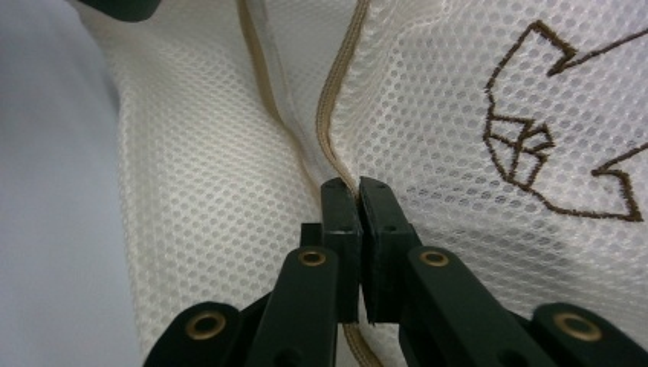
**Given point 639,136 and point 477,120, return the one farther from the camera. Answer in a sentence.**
Between point 477,120 and point 639,136, the one that lies farther from the camera is point 477,120.

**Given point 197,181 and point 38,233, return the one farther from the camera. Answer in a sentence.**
Between point 38,233 and point 197,181, the one that lies farther from the camera is point 38,233.

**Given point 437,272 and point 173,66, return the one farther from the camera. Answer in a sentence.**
Between point 173,66 and point 437,272, the one that lies farther from the camera is point 173,66.

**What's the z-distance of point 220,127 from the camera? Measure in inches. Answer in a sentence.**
The camera depth at point 220,127 is 5.5 inches.

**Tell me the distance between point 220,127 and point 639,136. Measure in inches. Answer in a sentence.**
From point 220,127 to point 639,136 it is 5.4 inches.

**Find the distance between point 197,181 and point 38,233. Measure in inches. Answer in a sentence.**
Point 197,181 and point 38,233 sit about 3.8 inches from each other.

